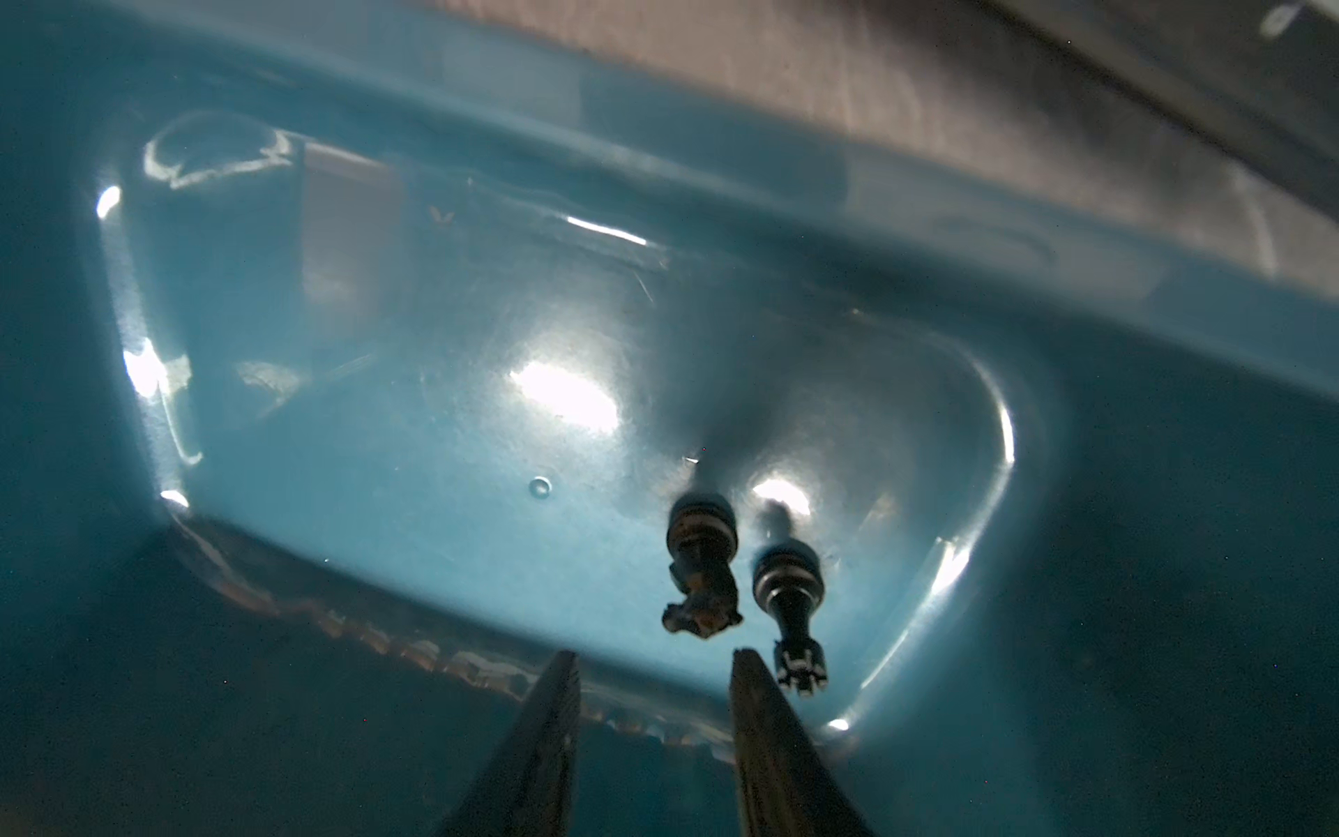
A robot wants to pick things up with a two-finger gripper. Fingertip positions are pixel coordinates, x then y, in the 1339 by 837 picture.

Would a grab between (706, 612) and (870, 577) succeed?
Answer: Yes

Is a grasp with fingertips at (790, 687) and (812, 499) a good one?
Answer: Yes

